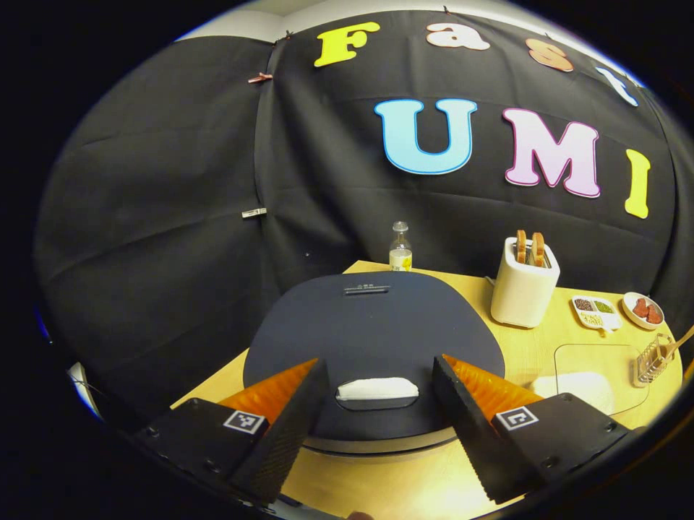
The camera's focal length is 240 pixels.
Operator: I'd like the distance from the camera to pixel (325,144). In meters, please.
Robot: roughly 0.747 meters
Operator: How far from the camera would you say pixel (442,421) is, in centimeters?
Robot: roughly 10.4 centimeters
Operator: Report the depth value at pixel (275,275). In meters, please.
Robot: roughly 0.977 meters
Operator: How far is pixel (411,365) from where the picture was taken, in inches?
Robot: roughly 6.1 inches
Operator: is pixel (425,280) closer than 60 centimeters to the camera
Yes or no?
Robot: yes
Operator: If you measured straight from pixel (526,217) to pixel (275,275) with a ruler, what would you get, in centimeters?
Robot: roughly 99.0 centimeters
